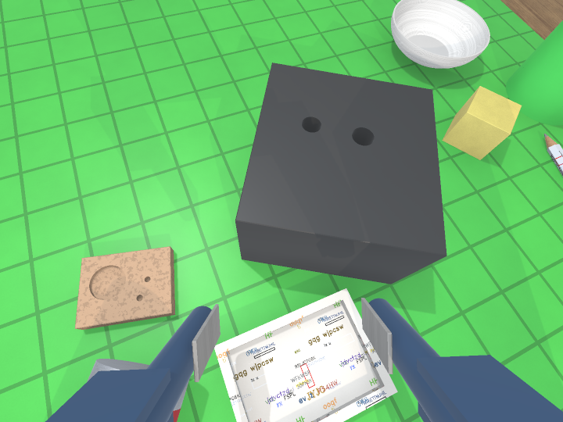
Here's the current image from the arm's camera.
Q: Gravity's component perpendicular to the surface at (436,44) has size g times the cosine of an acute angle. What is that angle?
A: 1°
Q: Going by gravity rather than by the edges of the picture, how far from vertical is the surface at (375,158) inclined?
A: 90°
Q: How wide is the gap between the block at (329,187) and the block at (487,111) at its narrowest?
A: 0.059m
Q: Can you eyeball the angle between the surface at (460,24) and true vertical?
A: 36°
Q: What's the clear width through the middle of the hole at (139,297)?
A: 0.004m
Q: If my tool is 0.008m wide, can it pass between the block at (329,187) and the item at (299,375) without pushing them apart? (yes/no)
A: Yes
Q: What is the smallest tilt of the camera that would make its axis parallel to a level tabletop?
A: 65°
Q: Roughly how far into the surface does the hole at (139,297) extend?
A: 0.004m
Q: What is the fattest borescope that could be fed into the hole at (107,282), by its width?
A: 0.024m
